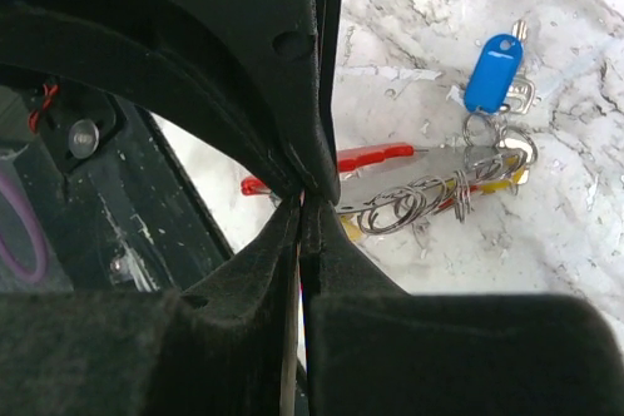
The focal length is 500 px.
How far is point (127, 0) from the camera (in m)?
0.08
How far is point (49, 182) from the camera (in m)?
0.39
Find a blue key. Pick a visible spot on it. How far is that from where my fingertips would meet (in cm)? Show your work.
Where the fingertips would meet: pixel (305, 208), depth ≈ 14.9 cm
Blue key: pixel (499, 60), depth ≈ 26.3 cm
Ahead = object depth - fingertip depth = 26.3 - 14.9 = 11.4 cm
Right of the fingertips ≈ 9.8 cm
Down from the fingertips ≈ -6.5 cm
Total distance = √(ahead² + right² + down²) = √(11.4² + 9.8² + (-6.5)²) = 16.4 cm
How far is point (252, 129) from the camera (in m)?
0.12
